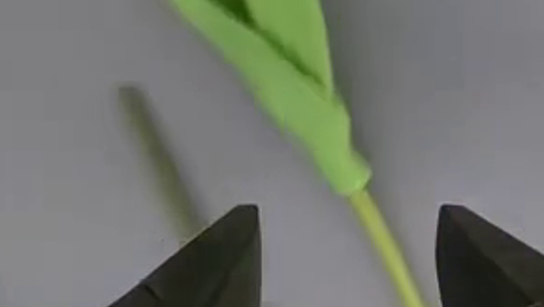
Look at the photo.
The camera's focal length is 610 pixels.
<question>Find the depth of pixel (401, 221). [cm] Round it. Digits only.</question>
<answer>15</answer>
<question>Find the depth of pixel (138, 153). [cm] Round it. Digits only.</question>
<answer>15</answer>
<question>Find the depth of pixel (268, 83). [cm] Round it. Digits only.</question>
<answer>13</answer>
